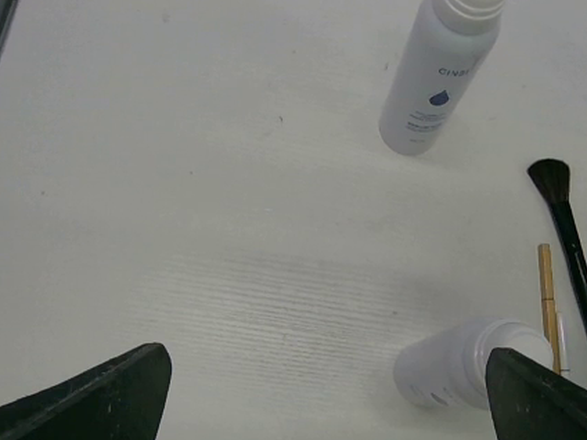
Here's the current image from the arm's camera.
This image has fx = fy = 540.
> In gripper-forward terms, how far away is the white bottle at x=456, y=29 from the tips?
Looks like 0.181 meters.
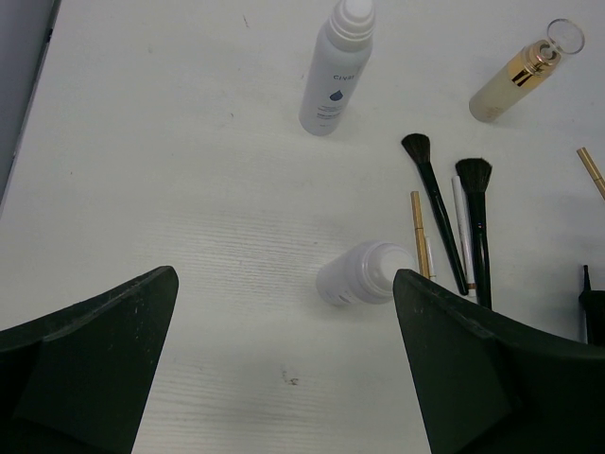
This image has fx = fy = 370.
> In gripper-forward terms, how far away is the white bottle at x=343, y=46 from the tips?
Looks like 0.184 meters.
